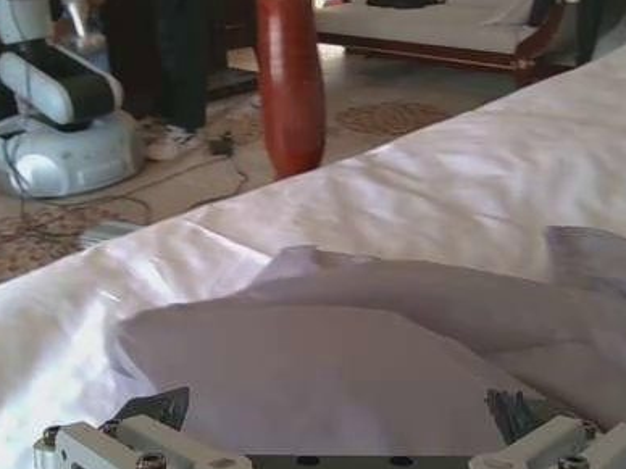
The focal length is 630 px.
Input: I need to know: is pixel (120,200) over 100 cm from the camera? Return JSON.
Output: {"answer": true}
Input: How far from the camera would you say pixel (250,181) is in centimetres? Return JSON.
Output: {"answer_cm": 245}
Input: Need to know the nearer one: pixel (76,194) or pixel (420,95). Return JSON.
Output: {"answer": "pixel (76,194)"}
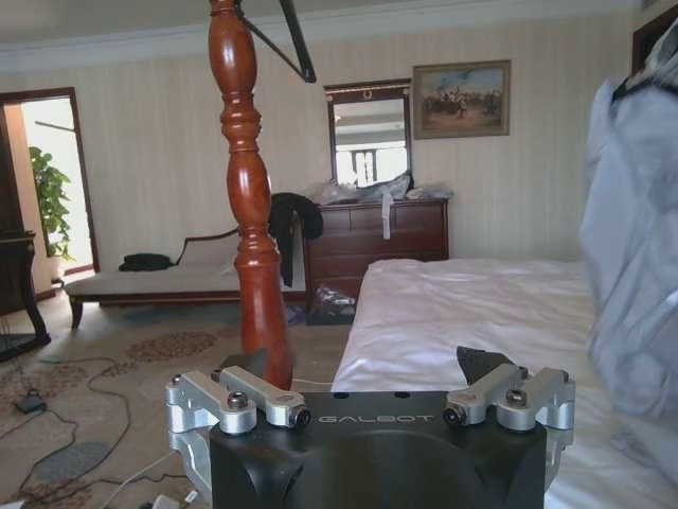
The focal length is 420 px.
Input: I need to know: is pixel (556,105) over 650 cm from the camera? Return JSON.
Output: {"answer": false}
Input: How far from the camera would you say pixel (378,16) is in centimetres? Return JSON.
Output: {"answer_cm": 354}
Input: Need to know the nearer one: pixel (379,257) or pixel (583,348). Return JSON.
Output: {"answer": "pixel (583,348)"}
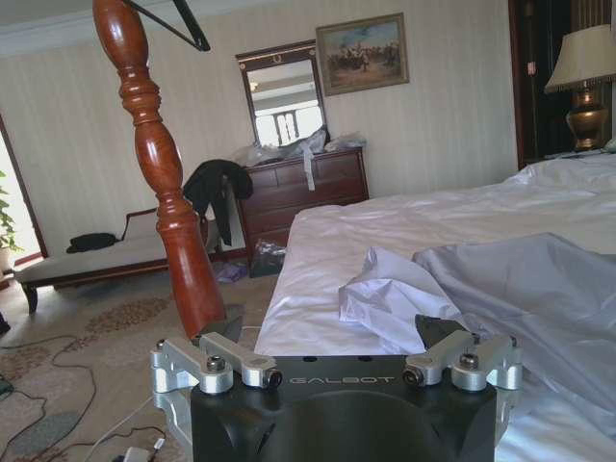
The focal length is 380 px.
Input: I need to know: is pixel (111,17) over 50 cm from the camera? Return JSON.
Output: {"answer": true}
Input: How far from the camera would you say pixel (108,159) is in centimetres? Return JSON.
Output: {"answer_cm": 373}
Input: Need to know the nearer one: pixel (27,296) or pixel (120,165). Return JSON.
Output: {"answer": "pixel (27,296)"}
